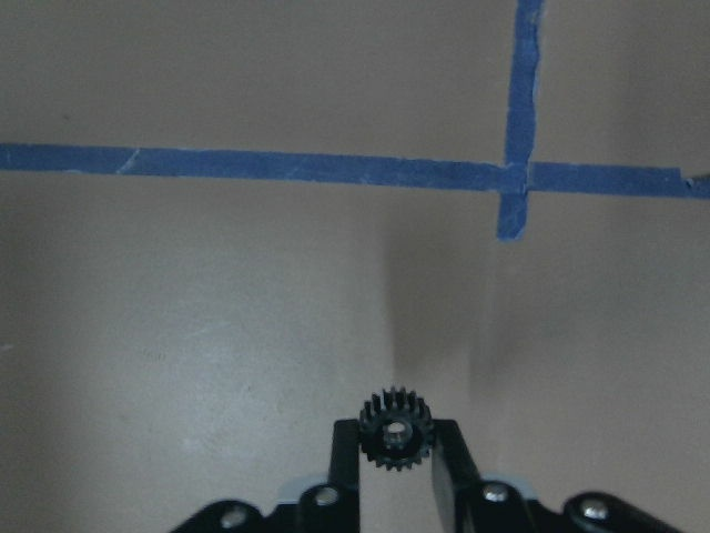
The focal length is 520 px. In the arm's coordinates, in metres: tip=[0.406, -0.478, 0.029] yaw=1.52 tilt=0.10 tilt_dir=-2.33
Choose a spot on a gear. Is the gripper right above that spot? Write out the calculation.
Gear: at (395, 419)
Spot straight below the gripper: (395, 452)
Error right in the picture ~ 0.000 m
Error up in the picture ~ 0.012 m
Picture right, in the arm's axes = (cos(yaw), sin(yaw)) = (cos(1.52), sin(1.52)) = (0.051, 0.999)
Picture up, in the arm's axes = (-sin(yaw), cos(yaw)) = (-0.999, 0.051)
Move = error right * picture right + error up * picture up = 0.000 * (0.051, 0.999) + 0.012 * (-0.999, 0.051) = (-0.012, 0.001) m
New position = tip + move = (0.406, -0.478) + (-0.012, 0.001) = (0.394, -0.477) m
Length of the move = sqrt((-0.012)**2 + 0.001**2) = 0.012 m
Lined up (within 0.02 m)? 0.012 < 0.02, so yes
